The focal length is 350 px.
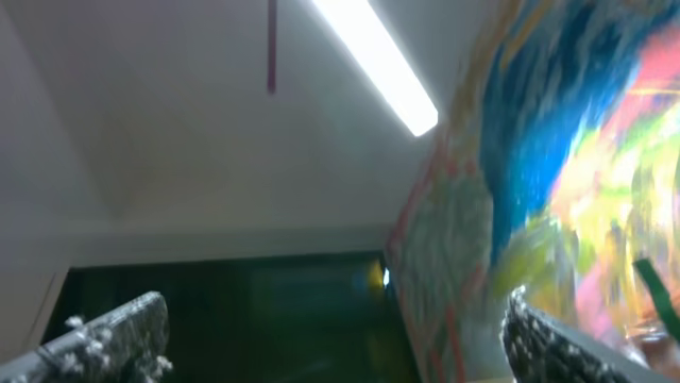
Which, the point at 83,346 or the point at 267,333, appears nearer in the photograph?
the point at 83,346

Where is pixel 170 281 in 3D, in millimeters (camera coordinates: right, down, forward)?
(-1304, 678, 2622)

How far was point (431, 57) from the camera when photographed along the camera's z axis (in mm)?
1883

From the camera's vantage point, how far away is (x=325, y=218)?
2696 millimetres

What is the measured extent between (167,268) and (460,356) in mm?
2186

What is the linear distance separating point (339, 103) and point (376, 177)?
2.210ft

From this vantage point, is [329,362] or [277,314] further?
[277,314]

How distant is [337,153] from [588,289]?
151.1 cm

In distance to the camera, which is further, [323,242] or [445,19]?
[323,242]

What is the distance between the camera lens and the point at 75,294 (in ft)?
8.059

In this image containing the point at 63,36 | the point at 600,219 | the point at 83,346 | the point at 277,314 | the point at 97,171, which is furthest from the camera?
the point at 277,314

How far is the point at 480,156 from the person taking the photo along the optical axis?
174.2 cm

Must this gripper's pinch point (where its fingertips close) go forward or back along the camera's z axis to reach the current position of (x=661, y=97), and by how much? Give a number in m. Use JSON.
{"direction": "forward", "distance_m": 0.834}

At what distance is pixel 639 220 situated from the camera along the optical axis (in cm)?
97.9

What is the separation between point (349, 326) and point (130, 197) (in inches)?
70.56

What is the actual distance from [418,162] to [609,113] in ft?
4.498

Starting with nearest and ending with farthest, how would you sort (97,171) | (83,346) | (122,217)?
(83,346), (97,171), (122,217)

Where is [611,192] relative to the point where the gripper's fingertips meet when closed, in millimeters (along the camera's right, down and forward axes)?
(841, -35, 968)

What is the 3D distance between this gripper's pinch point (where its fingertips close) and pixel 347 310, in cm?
277.7

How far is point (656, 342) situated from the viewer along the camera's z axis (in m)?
0.931

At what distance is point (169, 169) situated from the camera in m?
2.136

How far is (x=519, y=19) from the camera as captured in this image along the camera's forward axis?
58.36 inches

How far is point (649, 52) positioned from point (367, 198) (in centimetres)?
182.7

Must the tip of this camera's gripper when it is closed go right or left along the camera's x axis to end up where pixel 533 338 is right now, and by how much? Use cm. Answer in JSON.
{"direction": "right", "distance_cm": 4.7}

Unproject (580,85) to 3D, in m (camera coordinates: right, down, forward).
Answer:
(0.822, -0.367, 1.176)

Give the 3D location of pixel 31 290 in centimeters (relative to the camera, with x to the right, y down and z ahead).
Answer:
(-216.6, 68.7, 238.9)

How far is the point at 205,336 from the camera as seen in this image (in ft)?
7.916
